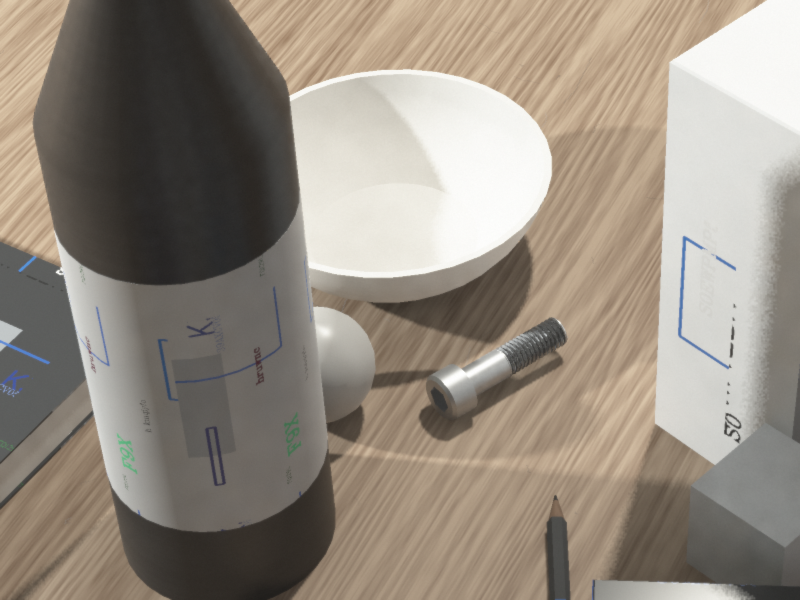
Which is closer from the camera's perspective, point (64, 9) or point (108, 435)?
point (108, 435)

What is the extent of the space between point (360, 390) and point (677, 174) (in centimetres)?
14.9

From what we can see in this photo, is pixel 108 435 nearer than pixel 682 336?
Yes

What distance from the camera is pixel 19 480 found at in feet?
2.530

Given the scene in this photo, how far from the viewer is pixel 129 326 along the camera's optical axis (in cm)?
63.8

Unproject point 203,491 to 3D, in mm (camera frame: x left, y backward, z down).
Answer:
(63, -685, 62)

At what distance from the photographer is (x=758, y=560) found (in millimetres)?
697

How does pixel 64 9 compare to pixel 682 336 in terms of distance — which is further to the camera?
pixel 64 9

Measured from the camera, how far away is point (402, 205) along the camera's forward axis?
87.0cm

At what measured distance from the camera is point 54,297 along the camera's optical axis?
0.816m

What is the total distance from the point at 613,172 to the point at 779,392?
0.650ft

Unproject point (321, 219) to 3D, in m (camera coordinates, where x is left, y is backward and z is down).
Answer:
(0.032, -0.866, -0.033)

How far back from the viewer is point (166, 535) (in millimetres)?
704

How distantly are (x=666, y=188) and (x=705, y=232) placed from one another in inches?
0.77

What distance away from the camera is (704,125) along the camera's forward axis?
2.194 feet

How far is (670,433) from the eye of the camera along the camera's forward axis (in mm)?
773

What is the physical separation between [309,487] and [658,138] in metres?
0.269

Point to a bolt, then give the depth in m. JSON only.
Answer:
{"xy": [491, 369], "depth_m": 0.784}
